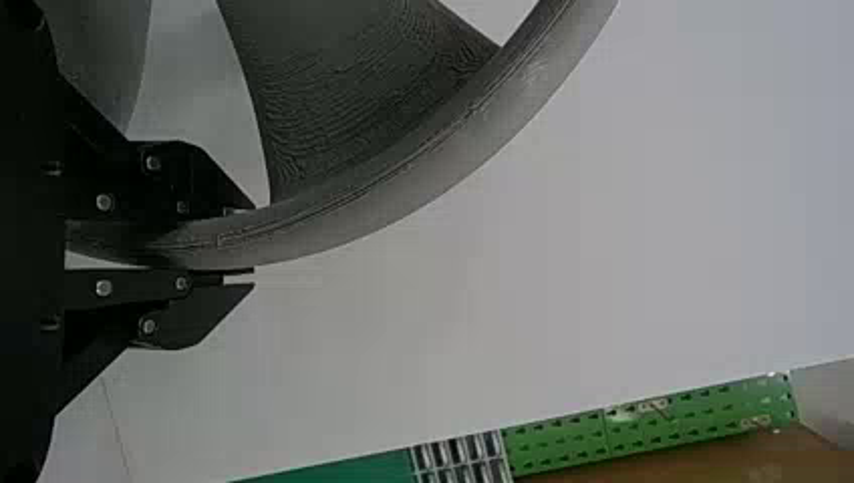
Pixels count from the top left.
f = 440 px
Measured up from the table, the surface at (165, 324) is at 16 cm.
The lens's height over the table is 27 cm.
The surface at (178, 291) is 16 cm above the table.
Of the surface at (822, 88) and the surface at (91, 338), the surface at (822, 88) is lower.
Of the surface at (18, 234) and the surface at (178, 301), the surface at (18, 234) is higher.
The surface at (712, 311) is 0 cm above the table.
